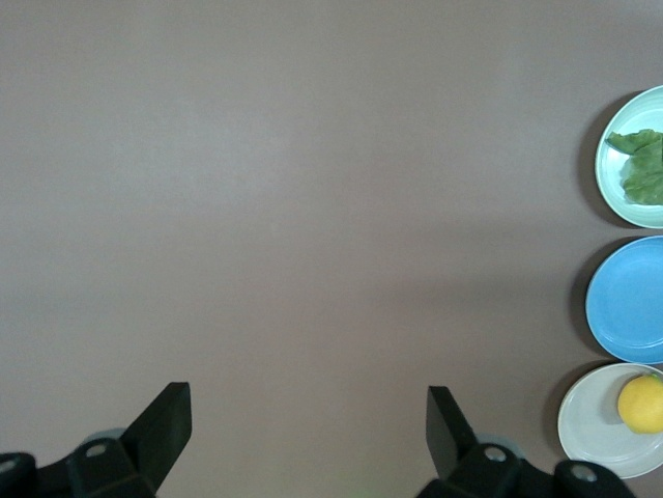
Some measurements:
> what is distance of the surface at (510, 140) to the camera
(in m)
Approximately 0.583 metres.
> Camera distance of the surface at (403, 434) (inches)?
25.9 inches.
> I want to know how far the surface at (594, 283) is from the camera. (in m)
The camera is 0.598 metres from the surface at (594, 283).
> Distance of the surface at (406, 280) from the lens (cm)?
Somewhere near 61.9 centimetres.
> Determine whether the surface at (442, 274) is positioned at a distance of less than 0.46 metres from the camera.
nope
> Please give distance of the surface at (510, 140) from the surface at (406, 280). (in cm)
Around 25.5 centimetres.
